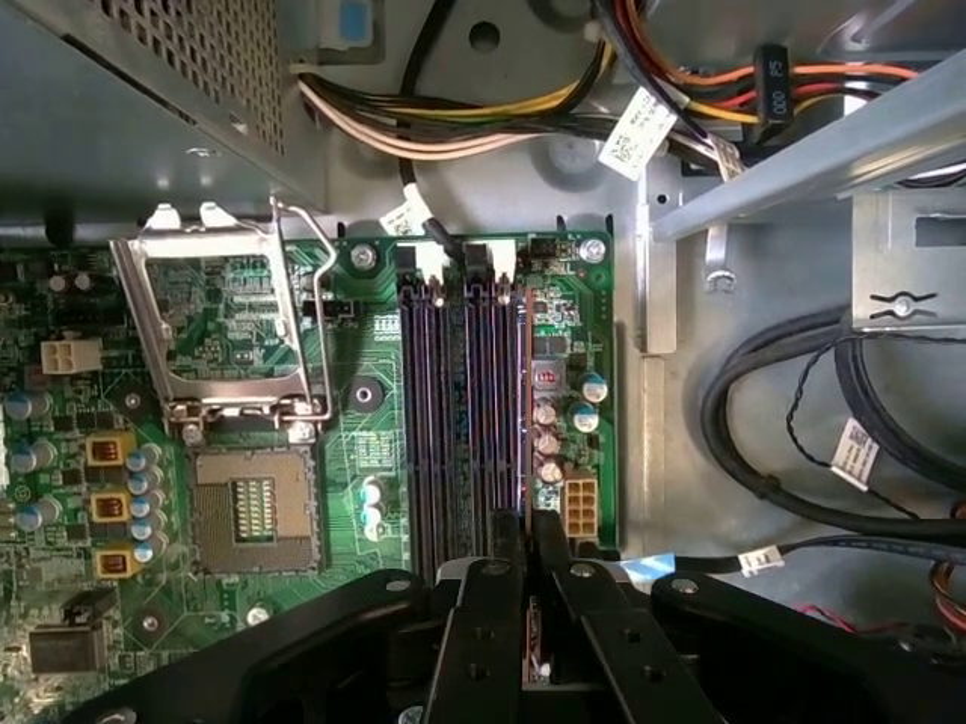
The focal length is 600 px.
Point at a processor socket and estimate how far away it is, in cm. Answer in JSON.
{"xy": [249, 522], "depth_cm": 19.3}
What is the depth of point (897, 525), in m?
0.184
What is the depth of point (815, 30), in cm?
15.4
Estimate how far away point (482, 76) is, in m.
0.191
